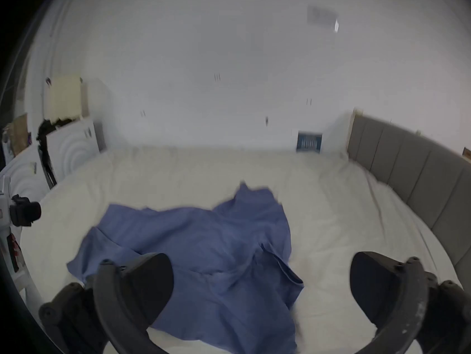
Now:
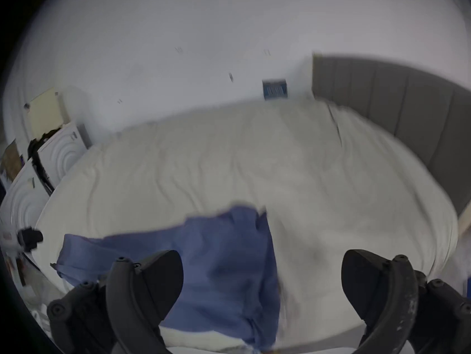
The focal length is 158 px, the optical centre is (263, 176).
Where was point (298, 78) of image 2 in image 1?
[334, 134]
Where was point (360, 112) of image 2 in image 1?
[402, 193]
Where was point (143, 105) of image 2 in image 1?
[167, 126]
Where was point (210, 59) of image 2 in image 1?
[248, 96]
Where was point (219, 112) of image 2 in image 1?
[249, 160]
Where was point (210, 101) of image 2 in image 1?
[239, 142]
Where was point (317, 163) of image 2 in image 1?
hidden
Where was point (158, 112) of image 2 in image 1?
[181, 138]
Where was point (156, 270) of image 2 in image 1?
on the gripper
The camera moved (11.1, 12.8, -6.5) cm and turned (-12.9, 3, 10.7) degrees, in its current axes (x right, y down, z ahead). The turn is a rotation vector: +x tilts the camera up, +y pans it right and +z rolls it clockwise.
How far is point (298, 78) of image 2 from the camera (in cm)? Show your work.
Same point in image 1: (334, 134)
Lens distortion: too large to triangulate
Estimated depth ≈ 102.9 cm
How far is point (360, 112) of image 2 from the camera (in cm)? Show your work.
Same point in image 1: (402, 193)
Lens distortion: too large to triangulate
Estimated depth ≈ 55.5 cm
